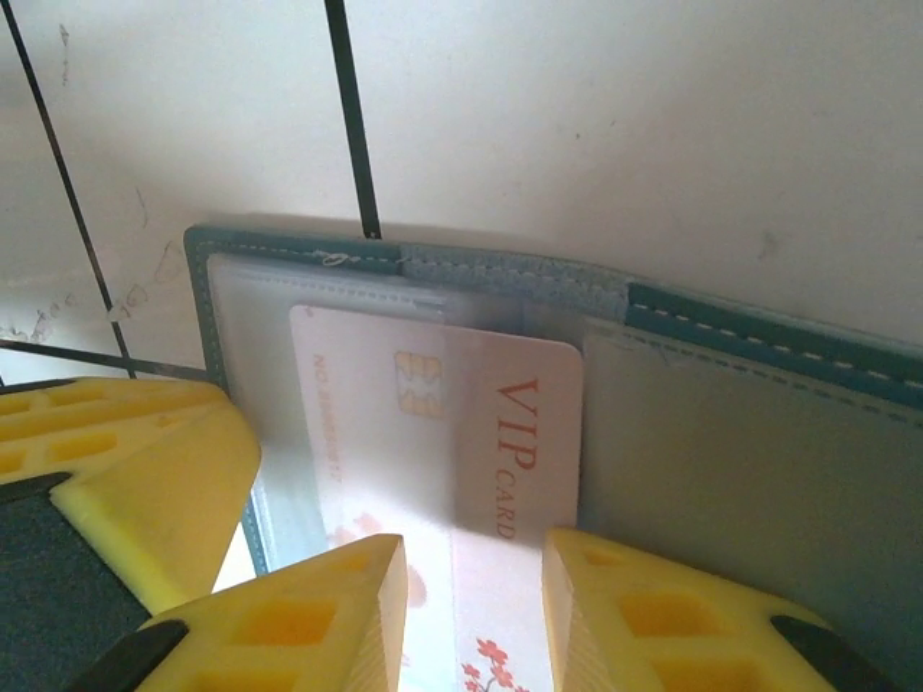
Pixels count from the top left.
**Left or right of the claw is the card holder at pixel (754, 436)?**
right

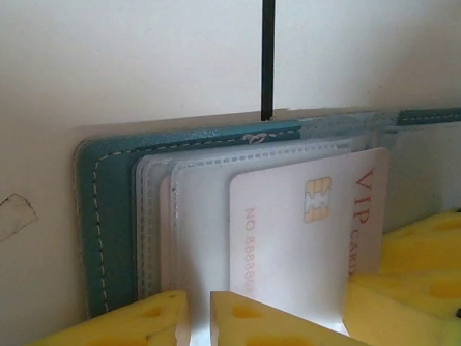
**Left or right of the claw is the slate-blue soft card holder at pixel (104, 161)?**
left

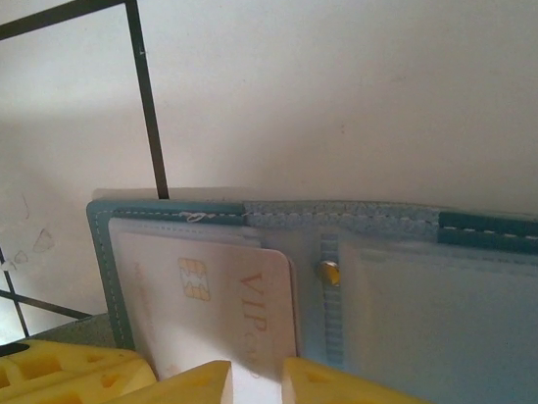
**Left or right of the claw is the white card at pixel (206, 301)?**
left

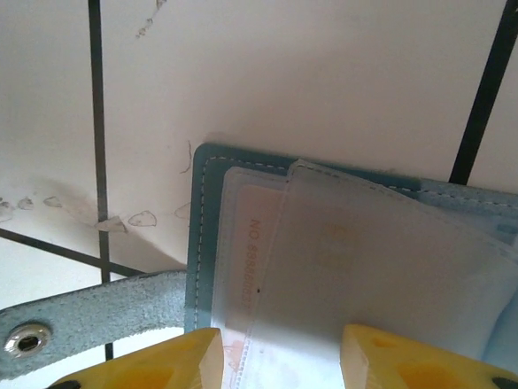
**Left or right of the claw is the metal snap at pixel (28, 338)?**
left

